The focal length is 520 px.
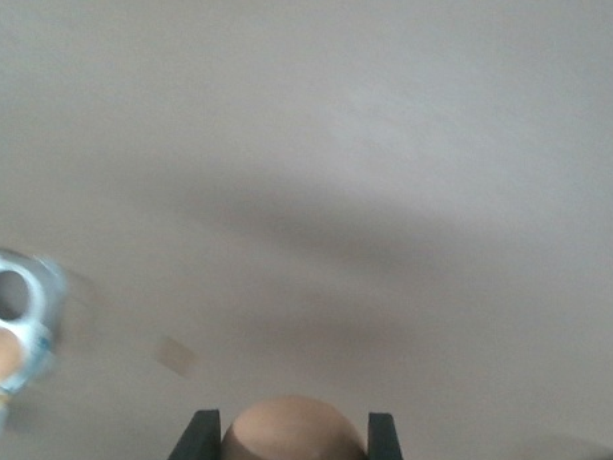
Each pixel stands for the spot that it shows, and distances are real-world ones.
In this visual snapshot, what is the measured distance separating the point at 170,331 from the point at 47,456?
160 millimetres

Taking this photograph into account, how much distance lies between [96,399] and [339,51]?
1.074 feet

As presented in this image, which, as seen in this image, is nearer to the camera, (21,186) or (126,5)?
(126,5)

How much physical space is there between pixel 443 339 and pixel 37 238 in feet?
1.043

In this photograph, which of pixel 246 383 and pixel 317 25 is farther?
pixel 246 383

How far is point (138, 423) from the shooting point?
41.2 centimetres

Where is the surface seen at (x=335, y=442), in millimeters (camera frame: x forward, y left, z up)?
(143, -8, -60)

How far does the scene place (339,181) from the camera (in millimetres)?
367

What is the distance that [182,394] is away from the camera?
403 mm

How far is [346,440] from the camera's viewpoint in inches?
5.72

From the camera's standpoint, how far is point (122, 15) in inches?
14.81

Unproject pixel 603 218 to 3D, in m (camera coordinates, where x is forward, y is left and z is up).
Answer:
(0.343, -0.204, 0.008)

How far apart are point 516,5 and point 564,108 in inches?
2.92

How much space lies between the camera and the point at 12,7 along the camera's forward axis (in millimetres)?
387

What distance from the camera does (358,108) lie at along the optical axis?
1.179 feet

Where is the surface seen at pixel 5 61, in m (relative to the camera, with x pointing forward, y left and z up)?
(0.393, 0.221, 0.123)

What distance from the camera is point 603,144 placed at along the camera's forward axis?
0.338 metres

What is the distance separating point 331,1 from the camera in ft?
1.162

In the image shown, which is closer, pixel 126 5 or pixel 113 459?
pixel 126 5

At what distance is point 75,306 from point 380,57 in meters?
0.297

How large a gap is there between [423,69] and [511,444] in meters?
0.280
